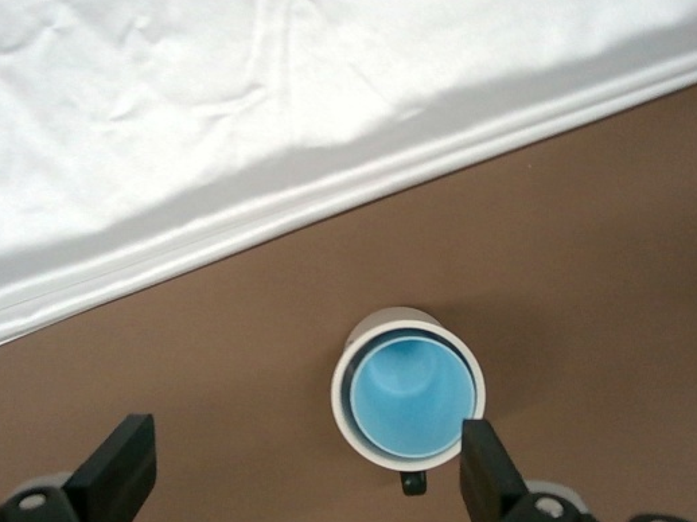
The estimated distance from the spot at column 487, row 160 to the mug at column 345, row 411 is 21.2 cm.
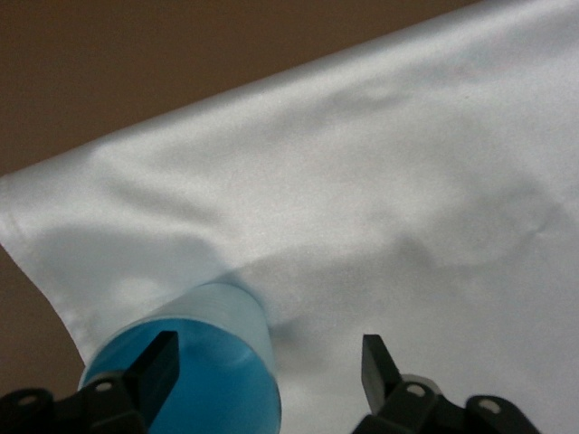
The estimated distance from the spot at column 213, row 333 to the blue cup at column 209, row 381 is 2.7 cm.
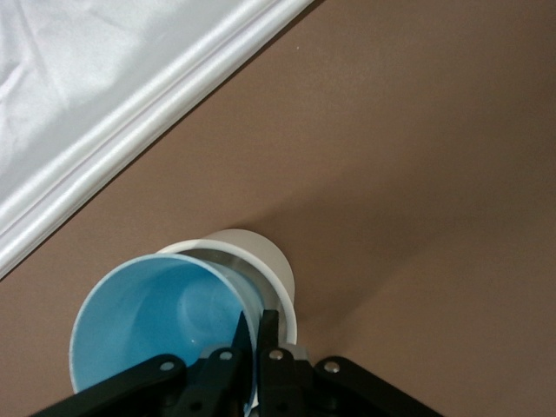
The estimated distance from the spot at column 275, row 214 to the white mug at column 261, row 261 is 7.9 cm.
